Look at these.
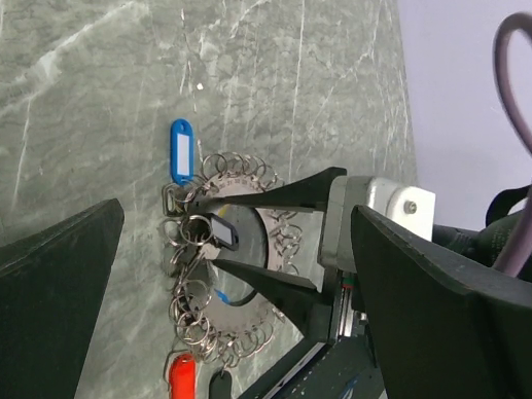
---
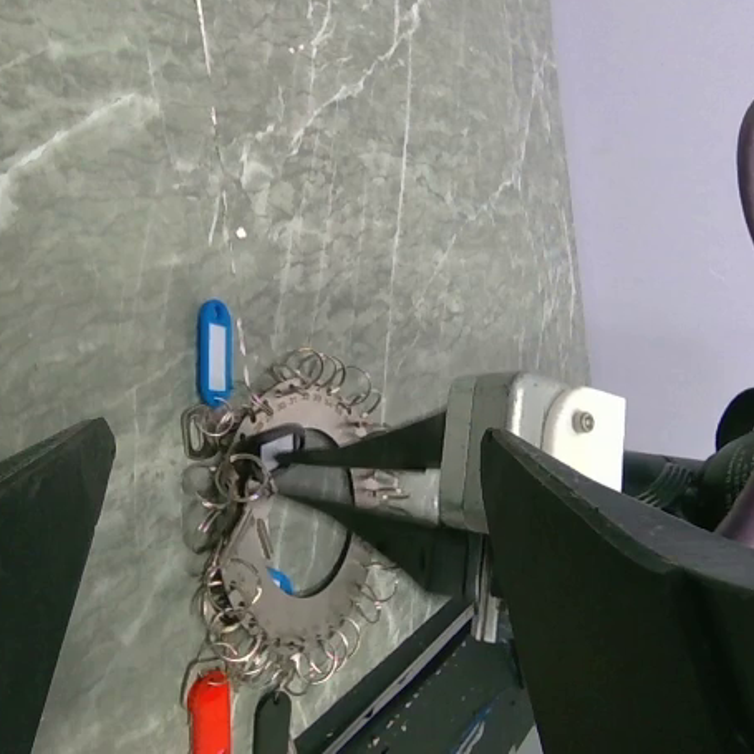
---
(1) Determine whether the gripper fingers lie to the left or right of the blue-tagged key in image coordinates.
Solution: right
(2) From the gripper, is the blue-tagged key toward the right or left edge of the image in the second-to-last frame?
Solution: left
